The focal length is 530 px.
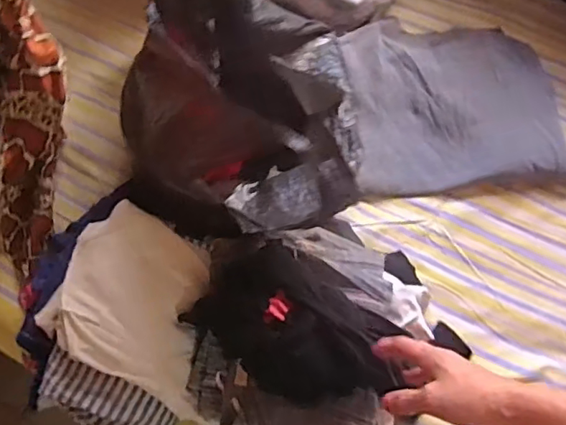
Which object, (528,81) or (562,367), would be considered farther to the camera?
(528,81)

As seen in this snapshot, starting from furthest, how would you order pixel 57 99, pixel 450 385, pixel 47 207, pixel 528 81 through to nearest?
pixel 528 81 → pixel 47 207 → pixel 57 99 → pixel 450 385

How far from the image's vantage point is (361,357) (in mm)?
673

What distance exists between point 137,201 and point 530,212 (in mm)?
644

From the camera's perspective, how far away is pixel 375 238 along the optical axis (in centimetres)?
91.0

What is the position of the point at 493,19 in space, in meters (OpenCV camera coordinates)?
(0.397, -0.378, 1.047)

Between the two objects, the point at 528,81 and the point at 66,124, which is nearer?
the point at 66,124

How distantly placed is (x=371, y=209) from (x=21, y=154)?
57.0cm

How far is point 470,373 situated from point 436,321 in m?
0.348

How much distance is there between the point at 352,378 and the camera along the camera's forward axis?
67.8 centimetres

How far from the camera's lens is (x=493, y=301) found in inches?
35.71

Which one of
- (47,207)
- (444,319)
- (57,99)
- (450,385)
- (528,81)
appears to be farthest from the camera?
(528,81)

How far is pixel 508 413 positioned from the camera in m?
0.499

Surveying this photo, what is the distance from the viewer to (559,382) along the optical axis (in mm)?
879

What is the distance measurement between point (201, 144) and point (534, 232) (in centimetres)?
63.1

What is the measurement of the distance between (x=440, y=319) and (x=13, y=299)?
2.162 feet

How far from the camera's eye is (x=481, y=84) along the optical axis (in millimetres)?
978

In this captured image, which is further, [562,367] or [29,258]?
[562,367]

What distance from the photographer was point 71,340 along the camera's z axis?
68.9 centimetres

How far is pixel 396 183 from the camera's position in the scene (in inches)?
36.58

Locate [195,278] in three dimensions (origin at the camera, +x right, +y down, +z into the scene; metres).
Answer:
(-0.131, 0.091, 0.763)

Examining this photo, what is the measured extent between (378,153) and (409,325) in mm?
288

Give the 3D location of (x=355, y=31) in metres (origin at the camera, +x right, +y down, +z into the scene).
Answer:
(0.126, -0.331, 0.947)
